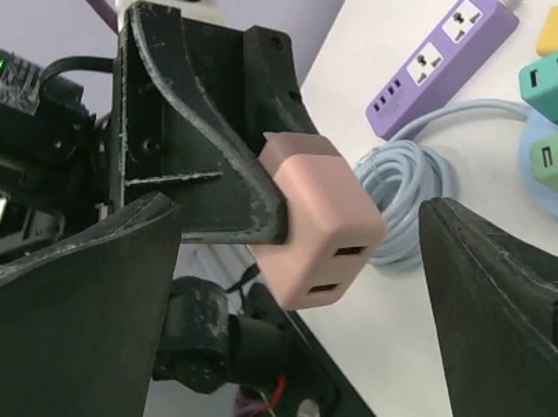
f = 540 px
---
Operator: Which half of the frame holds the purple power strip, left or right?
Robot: right
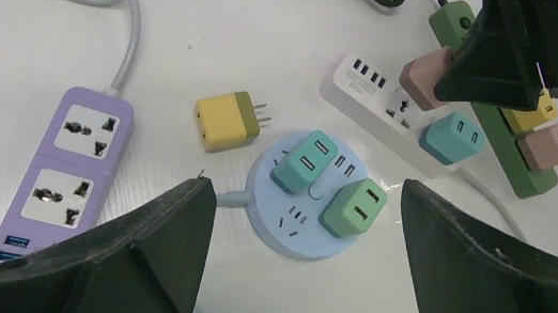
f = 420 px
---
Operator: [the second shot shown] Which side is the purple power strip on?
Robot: left
